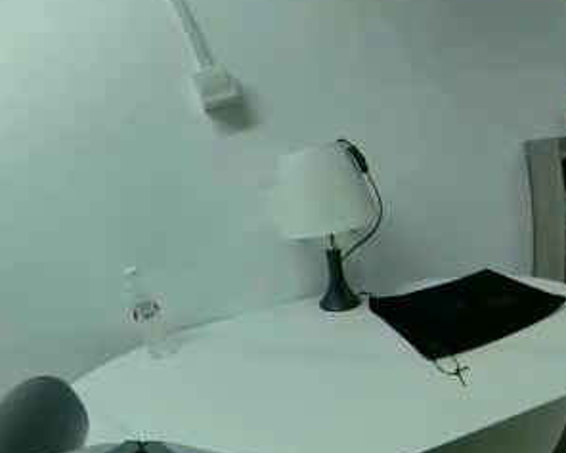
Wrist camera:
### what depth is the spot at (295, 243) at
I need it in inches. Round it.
31 inches

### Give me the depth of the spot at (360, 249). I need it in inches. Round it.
32 inches

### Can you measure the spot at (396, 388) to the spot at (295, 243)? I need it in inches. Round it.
17 inches

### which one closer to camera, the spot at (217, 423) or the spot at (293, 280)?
the spot at (217, 423)

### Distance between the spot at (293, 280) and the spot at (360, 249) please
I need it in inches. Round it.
8 inches

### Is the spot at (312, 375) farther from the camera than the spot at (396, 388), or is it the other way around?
the spot at (312, 375)

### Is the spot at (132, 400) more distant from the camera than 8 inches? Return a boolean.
true

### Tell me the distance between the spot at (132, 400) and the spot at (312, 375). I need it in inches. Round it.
13 inches

